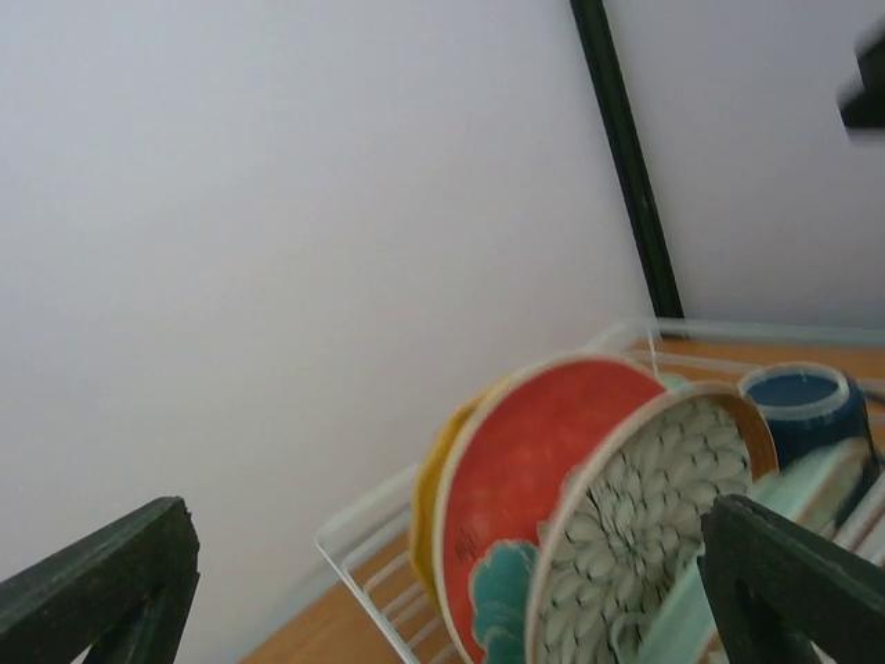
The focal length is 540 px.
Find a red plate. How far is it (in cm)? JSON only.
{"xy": [520, 443], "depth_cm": 32.7}
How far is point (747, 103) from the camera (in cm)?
63.4
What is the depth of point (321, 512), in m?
0.56
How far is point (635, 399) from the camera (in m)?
0.36
